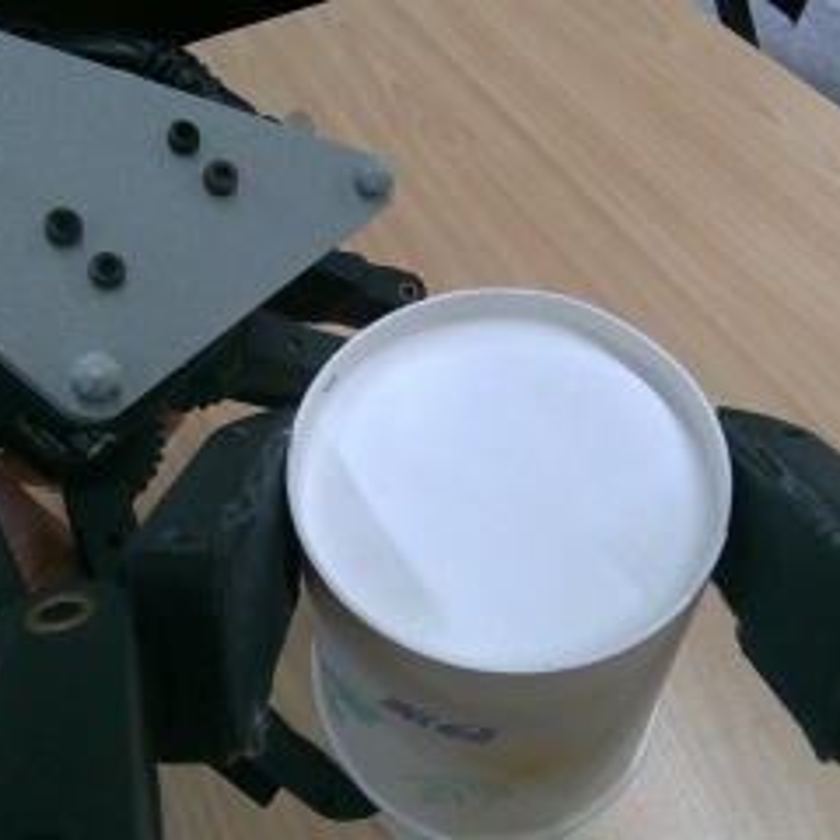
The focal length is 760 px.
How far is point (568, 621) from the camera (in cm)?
7.5
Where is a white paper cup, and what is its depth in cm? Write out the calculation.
Location: (512, 470)
Edge pixels: (313, 563), (712, 563)
Size in pixels = 712 - 313 = 399 px
Actual size ≈ 4.0 cm
Depth = focal length · actual size / size in pixels = 760 · 4.0 / 399 = 7.6 cm
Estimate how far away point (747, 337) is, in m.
0.34
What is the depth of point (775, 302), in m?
0.35
